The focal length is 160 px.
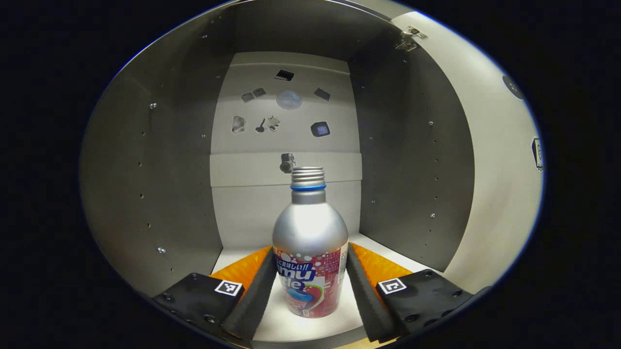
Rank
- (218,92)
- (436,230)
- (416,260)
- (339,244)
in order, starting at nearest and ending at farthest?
(339,244) < (436,230) < (416,260) < (218,92)

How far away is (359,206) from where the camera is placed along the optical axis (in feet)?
1.24

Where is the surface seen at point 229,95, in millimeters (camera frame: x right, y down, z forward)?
(-194, -226, 292)

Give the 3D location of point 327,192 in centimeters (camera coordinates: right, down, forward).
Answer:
(4.2, 3.8, 34.9)

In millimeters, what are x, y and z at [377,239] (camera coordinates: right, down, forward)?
(159, 164, 312)

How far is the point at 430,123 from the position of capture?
177 millimetres

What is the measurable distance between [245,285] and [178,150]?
0.20 metres

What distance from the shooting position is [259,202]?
30.9 centimetres

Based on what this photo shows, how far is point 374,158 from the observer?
12.90 inches

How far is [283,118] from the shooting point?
33.1cm

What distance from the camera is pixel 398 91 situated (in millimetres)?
225

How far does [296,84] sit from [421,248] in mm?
498

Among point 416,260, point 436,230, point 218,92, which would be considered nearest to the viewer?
point 436,230

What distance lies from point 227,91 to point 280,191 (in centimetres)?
31.0

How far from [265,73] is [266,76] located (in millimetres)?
16

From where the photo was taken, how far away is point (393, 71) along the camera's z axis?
215mm

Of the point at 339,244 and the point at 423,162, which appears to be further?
the point at 423,162

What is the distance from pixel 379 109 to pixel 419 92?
4.75 inches

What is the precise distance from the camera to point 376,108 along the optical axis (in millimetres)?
301

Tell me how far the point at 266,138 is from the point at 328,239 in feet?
0.94

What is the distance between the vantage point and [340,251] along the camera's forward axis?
102mm

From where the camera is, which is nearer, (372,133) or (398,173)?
(398,173)
